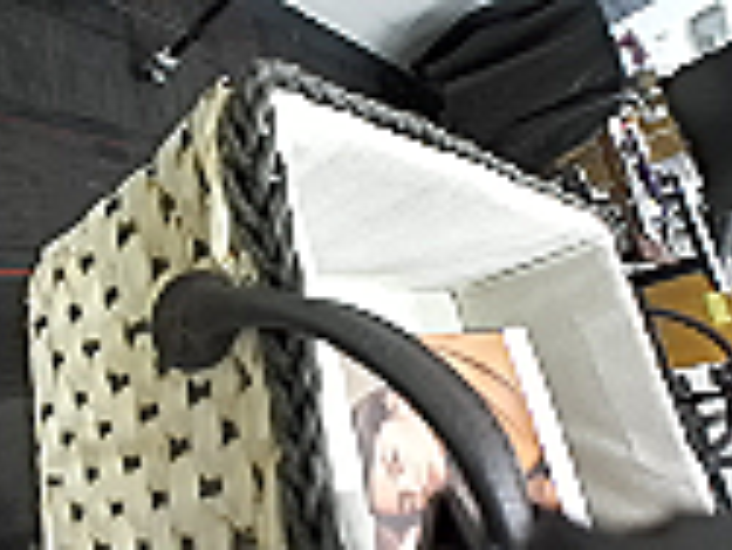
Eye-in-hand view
the spot at pixel (360, 55)/the spot at pixel (131, 96) closer to camera: The spot at pixel (131, 96).
the spot at pixel (693, 348) vs the spot at pixel (699, 26) closest: The spot at pixel (699, 26).
farther one between the spot at pixel (676, 78) and the spot at pixel (494, 108): The spot at pixel (676, 78).
measured depth of the spot at pixel (524, 102): 5 feet.
straight-line distance the spot at pixel (676, 78) to the spot at pixel (699, 26): 2 feet.
the spot at pixel (131, 96)–the spot at pixel (524, 102) distance: 3 feet.
